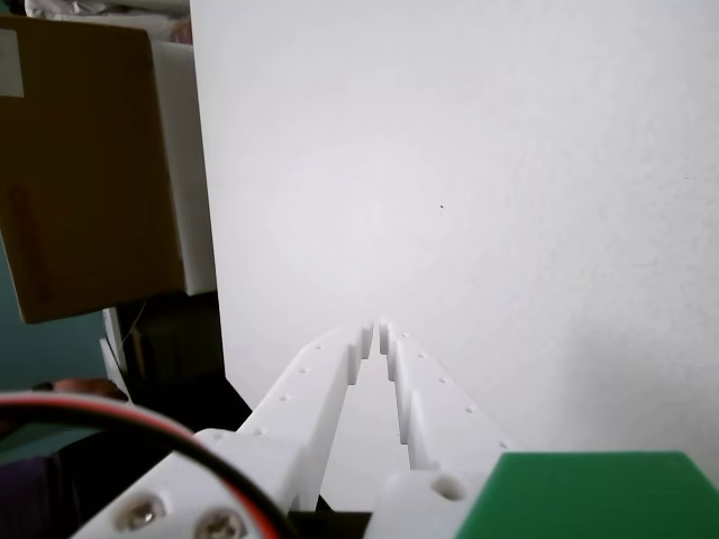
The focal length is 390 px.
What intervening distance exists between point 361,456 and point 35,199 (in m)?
0.666

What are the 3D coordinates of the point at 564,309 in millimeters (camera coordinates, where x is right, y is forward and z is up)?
(88, 167, -15)

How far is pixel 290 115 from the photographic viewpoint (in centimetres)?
30.3

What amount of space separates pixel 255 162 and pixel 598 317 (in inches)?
12.13

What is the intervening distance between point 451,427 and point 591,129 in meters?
0.124

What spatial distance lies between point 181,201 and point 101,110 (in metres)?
0.188

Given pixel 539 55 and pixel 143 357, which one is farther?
pixel 143 357

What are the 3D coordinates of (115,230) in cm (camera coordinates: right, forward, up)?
(-44.0, 71.1, 8.1)

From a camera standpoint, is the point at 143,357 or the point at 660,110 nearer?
the point at 660,110

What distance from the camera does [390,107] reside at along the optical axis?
220 mm

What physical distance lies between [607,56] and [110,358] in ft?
14.671

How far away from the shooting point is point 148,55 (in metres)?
0.653

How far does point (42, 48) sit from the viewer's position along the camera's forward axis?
1.876 feet

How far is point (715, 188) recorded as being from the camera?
0.393 ft

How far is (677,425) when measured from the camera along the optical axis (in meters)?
0.141

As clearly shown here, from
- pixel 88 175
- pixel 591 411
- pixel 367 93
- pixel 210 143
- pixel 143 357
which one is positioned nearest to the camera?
pixel 591 411

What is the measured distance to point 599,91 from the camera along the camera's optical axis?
0.457ft

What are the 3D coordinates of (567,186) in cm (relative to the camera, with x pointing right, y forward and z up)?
(8.3, 15.5, 3.5)

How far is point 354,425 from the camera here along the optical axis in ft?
1.067

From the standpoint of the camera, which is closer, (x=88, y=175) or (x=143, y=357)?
(x=88, y=175)

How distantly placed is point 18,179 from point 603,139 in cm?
78.5

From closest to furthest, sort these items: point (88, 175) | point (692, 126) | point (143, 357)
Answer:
point (692, 126) < point (88, 175) < point (143, 357)

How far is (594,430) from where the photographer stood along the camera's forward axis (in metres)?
0.167
